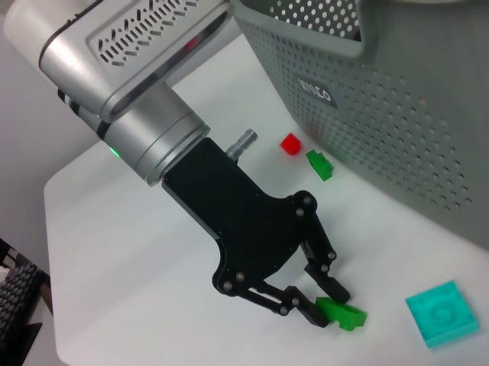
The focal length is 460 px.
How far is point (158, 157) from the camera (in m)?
0.27
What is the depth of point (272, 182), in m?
0.46
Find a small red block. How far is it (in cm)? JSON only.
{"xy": [290, 142], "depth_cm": 47.3}
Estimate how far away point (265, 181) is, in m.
0.47
